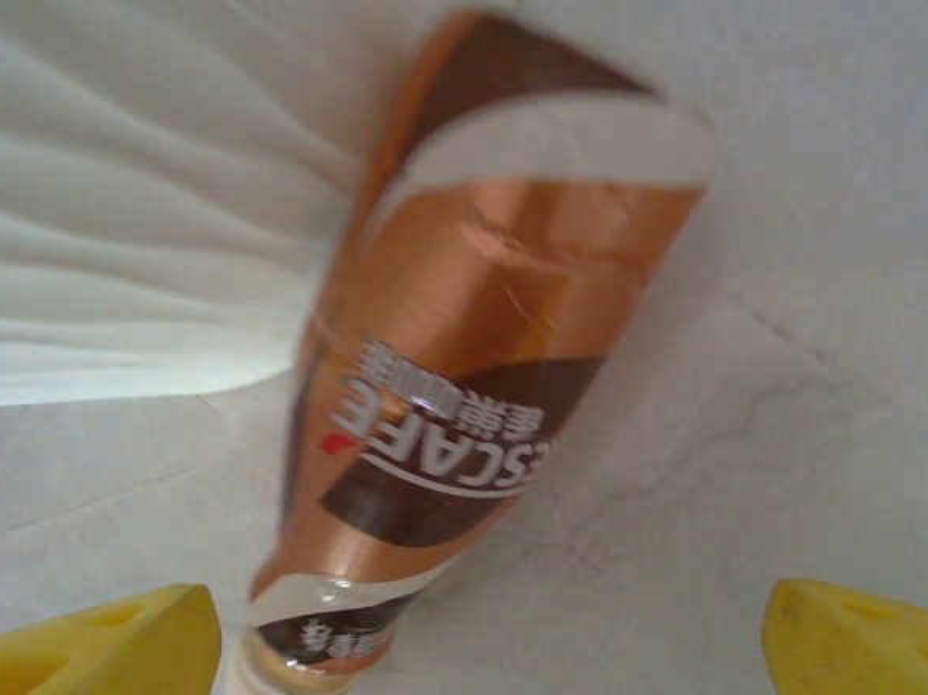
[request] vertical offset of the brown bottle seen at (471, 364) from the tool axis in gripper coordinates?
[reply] Up: 2.9 cm.
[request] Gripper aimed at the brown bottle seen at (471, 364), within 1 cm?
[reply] No.
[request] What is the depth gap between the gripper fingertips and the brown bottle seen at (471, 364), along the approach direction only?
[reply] About 2.6 cm.
